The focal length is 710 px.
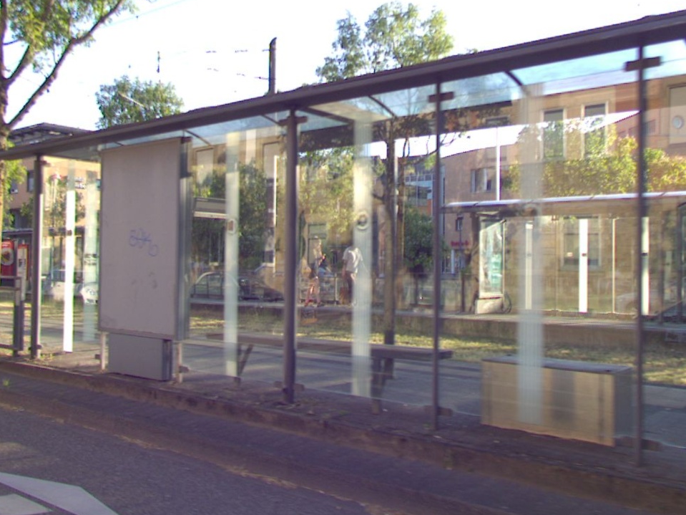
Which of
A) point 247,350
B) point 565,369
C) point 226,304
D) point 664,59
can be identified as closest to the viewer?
point 664,59

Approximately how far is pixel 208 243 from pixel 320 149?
159 ft

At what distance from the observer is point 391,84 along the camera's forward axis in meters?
5.11

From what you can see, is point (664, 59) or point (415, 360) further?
point (415, 360)

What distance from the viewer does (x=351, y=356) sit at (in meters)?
11.5

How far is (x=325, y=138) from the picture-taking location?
745cm

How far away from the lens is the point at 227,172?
20.2ft

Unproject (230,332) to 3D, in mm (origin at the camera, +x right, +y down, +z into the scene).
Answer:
(-973, 630, 6155)

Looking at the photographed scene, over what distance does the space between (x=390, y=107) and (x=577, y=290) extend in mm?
11347

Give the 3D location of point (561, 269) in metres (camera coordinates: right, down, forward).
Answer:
(1.31, 0.07, 4.38)

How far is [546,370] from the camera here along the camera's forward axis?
33.2 feet

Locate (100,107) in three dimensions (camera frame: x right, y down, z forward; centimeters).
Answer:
(-908, -544, 2619)

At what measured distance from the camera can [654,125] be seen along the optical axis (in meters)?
4.05

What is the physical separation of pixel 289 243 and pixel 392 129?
66.6 inches

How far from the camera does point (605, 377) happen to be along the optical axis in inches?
372

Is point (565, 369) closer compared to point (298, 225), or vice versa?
point (298, 225)

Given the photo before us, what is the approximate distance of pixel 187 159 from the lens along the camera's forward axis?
6595mm

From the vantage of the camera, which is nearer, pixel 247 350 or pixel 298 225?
pixel 298 225

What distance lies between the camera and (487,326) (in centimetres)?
1479

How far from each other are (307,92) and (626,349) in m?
9.77

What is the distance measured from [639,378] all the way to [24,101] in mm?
9396

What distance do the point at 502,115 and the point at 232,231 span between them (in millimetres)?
2549

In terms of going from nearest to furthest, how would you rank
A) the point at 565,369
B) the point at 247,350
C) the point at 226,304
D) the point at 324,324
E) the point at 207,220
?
the point at 226,304 < the point at 247,350 < the point at 565,369 < the point at 324,324 < the point at 207,220
